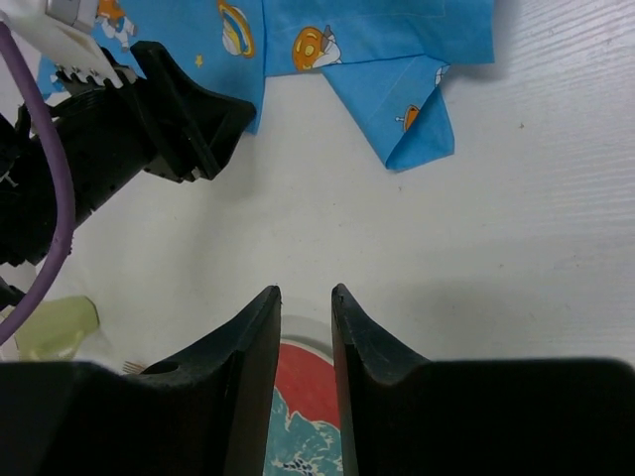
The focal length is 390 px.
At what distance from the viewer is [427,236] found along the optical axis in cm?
27.8

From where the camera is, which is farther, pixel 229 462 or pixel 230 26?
pixel 230 26

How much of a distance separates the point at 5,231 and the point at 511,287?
0.30 metres

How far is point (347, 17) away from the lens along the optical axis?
273mm

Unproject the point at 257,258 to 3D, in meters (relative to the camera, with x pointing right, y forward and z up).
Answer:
(-0.060, 0.378, -0.017)

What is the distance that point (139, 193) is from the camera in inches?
18.48

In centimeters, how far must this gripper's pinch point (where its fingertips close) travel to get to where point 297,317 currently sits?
22.3

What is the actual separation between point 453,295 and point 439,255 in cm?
3.0

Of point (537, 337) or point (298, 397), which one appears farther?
point (298, 397)

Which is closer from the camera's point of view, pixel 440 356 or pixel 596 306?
pixel 596 306

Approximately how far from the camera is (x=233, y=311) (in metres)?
0.41

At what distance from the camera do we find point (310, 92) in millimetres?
309

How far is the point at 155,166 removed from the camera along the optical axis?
0.29 m

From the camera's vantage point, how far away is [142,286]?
20.05 inches

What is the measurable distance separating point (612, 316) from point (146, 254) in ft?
1.53

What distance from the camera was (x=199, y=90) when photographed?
0.27m

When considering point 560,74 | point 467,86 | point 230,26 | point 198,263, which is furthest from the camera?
point 198,263

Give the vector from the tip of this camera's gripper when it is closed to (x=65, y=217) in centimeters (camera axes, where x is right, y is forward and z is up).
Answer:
(-13.1, 5.9, 3.2)

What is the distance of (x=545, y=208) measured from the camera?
9.16 inches

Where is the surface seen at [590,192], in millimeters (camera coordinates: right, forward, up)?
(153, 218, 27)

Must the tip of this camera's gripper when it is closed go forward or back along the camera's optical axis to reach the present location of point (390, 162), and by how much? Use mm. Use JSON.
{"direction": "forward", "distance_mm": 130}

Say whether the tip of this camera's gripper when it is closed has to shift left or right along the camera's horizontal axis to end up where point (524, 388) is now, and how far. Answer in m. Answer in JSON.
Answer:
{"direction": "right", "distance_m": 0.022}

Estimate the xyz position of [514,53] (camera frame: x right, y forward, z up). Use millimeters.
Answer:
(113, 225, 109)

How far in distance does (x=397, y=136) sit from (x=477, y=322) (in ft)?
0.46

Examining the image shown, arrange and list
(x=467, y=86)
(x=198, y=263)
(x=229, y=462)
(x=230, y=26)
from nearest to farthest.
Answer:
(x=229, y=462), (x=467, y=86), (x=230, y=26), (x=198, y=263)

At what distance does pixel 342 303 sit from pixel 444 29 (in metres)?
0.18

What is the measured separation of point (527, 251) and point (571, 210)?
3.4 cm
